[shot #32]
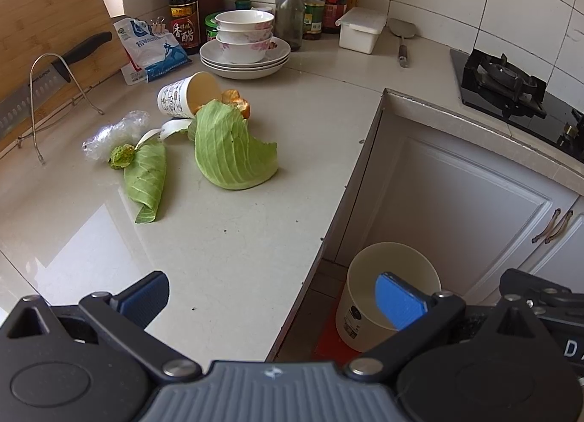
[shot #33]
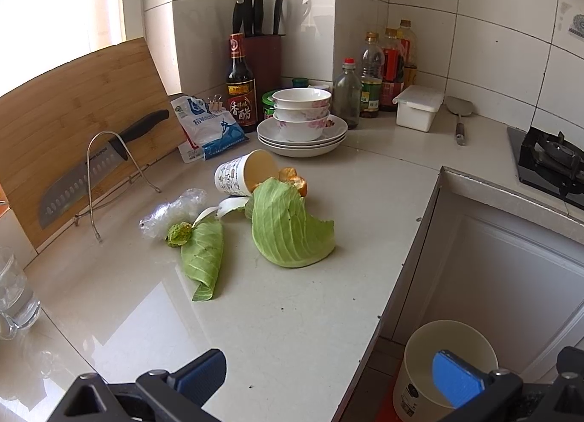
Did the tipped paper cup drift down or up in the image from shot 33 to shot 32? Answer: Up
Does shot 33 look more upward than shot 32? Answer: Yes
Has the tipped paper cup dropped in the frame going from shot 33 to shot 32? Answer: No
